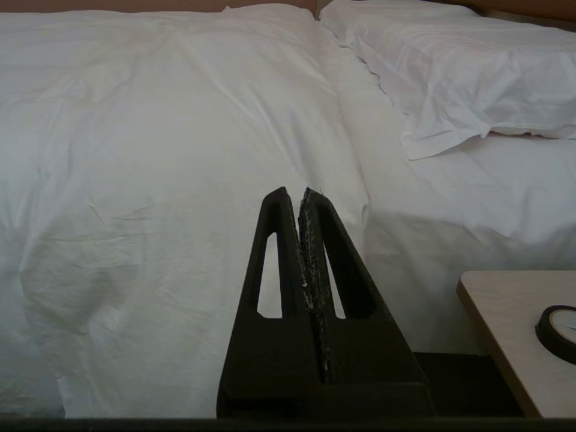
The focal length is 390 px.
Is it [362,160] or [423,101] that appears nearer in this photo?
[362,160]

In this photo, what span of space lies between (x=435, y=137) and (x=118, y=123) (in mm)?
390

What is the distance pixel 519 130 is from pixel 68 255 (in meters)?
0.593

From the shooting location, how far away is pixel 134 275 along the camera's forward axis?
15.31 inches

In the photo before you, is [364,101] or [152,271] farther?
[364,101]

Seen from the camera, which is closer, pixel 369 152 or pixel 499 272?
pixel 499 272

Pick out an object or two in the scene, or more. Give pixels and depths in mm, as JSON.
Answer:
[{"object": "bedside table", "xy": [509, 324], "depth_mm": 382}]

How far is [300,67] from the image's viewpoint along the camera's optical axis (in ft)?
1.923

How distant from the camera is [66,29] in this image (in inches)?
49.04

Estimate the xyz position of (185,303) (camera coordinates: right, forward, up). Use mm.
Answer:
(-103, 384, -88)

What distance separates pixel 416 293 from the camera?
495 mm

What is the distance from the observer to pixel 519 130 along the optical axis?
55.5cm

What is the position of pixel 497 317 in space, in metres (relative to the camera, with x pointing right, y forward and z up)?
(0.206, 0.391, -0.099)

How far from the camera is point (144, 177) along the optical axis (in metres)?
0.394

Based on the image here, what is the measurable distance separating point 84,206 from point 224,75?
25.0cm

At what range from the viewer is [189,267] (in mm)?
385

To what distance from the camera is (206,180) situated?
15.67 inches

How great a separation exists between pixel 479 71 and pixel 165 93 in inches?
16.20
